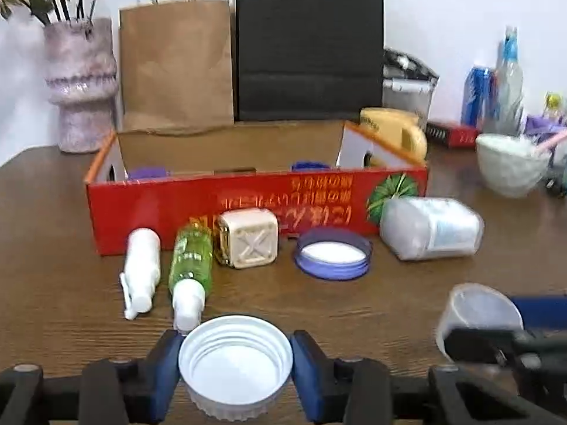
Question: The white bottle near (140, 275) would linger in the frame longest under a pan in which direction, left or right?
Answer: left

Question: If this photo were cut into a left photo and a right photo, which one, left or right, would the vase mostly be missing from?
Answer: right

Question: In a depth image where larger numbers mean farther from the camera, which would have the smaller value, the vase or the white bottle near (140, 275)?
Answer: the white bottle

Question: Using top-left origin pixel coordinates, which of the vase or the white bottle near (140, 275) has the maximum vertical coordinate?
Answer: the white bottle

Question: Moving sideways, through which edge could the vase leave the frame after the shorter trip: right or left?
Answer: left

